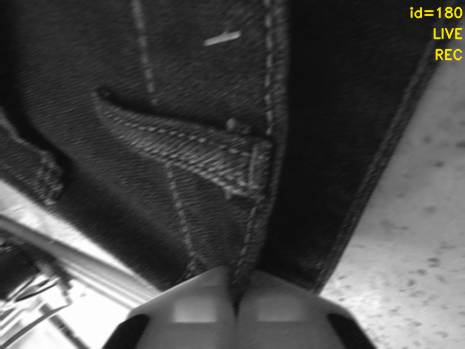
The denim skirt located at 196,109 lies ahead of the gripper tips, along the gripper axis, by two centimetres.
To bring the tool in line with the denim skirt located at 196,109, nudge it left.
